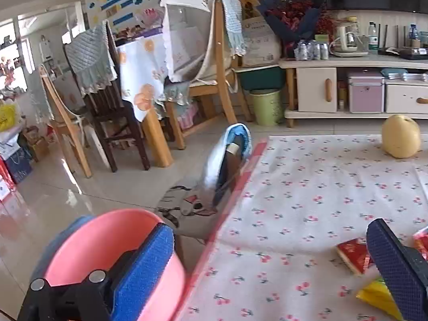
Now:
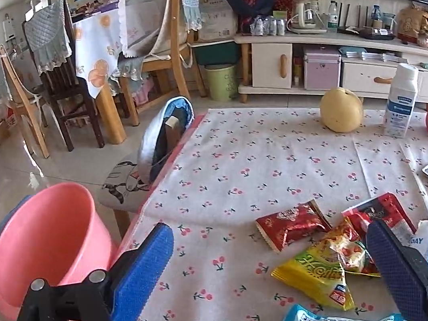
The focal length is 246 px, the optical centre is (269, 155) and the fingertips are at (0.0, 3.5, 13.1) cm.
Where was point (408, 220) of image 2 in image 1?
out of view
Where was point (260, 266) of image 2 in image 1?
[343, 289]
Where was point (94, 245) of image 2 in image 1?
[171, 277]
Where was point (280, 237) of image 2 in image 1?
[361, 261]
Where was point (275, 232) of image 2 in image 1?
[357, 257]
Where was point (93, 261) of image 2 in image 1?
[170, 292]
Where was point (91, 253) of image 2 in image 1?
[168, 285]
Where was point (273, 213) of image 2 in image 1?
[352, 239]
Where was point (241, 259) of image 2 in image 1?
[324, 284]
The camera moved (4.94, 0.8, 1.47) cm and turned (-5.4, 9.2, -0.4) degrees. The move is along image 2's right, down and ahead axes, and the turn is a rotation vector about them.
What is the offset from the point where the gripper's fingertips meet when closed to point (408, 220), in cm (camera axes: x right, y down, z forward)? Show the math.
Match in image 1: out of view, so can't triangulate
Depth by eye ~ 25.0 cm
Right of the camera ~ 16.5 cm
Down from the camera ~ 7.7 cm
From the fingertips = (right, down, depth) - fingertips = (16.5, 7.7, 25.0) - (0.0, 3.5, 13.1) = (16.5, 4.2, 11.9) cm
Between the fingers? no
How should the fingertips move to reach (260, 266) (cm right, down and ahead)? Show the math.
Match in image 1: (343, 289)
Lens distortion: too large to triangulate
Depth by eye ~ 23.5 cm
Right of the camera ~ -0.9 cm
Down from the camera ~ 11.5 cm
From the fingertips = (right, down, depth) - fingertips = (-0.9, 11.5, 23.5) - (0.0, 3.5, 13.1) = (-0.9, 8.0, 10.4) cm
Between the fingers? no
